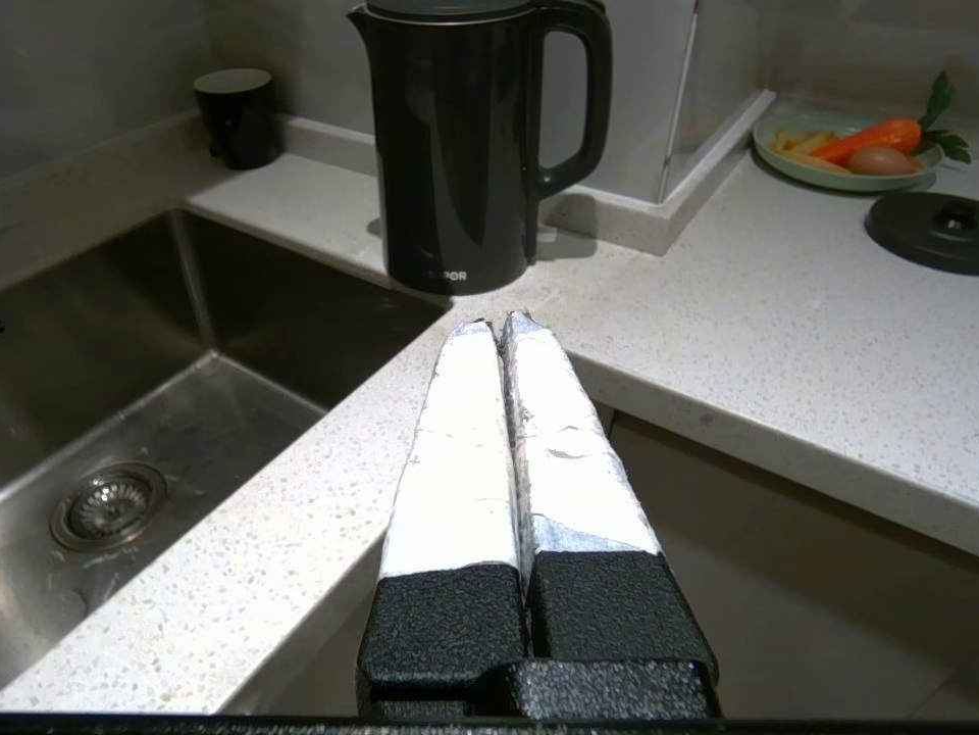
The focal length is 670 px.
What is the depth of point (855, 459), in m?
0.443
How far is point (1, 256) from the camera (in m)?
0.633
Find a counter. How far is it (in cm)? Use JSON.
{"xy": [764, 307], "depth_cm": 57.1}
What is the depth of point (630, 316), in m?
0.569
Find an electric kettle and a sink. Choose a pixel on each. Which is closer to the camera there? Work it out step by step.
Electric kettle: pixel (457, 143), depth ≈ 51.0 cm
Sink: pixel (90, 429), depth ≈ 70.9 cm
Compare the depths: 51.0 < 70.9
Answer: electric kettle
